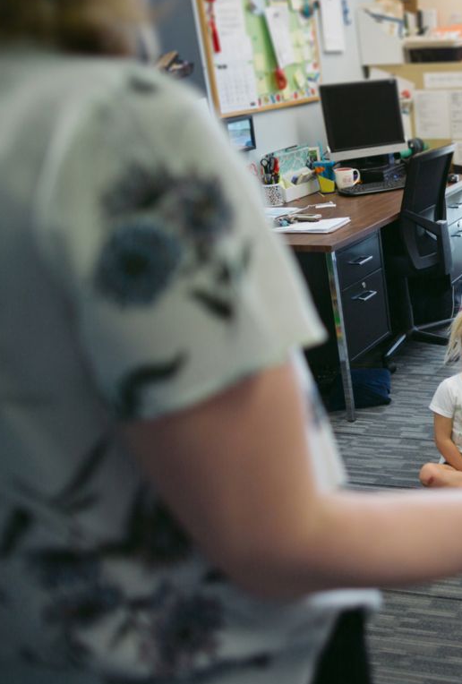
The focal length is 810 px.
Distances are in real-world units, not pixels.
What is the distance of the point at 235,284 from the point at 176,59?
3.29m

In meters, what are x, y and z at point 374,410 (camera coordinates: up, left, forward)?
(-0.28, -0.59, 3.33)

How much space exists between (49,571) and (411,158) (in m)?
3.21

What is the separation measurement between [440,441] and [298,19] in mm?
2674

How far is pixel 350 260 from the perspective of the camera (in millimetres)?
3272

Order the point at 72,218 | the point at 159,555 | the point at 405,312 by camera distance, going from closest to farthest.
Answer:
the point at 72,218
the point at 159,555
the point at 405,312

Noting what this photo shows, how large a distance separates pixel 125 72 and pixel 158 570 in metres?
0.25

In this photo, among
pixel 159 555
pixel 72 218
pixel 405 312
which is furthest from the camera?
pixel 405 312

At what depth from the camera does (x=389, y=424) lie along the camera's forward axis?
3.16 metres

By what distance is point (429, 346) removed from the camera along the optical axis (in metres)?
3.98

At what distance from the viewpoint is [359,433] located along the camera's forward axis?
10.3 ft

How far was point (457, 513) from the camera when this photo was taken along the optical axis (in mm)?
471

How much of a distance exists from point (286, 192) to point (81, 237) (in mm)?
3773

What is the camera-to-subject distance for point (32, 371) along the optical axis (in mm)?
392

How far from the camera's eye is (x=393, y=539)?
1.45 feet

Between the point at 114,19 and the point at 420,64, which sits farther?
the point at 420,64

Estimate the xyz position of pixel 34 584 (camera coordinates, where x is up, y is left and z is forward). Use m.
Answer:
(-0.13, 0.11, 0.44)

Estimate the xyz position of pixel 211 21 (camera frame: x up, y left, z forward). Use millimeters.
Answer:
(1449, 87, 3621)

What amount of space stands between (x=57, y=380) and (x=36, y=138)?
11cm

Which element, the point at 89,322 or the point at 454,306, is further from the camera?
the point at 454,306

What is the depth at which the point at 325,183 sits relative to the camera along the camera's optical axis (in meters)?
4.20

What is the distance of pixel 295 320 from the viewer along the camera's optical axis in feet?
1.26

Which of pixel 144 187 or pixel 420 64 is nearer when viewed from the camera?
pixel 144 187
